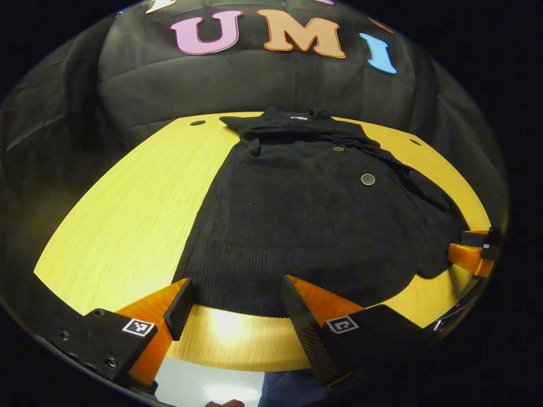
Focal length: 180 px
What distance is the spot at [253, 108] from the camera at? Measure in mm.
627mm
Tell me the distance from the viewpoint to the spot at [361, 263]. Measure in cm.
15.9cm
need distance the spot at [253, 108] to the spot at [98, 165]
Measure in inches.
28.6in
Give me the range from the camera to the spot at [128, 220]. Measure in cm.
18.1cm
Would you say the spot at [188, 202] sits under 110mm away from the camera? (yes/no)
no
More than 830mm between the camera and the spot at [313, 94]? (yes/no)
no
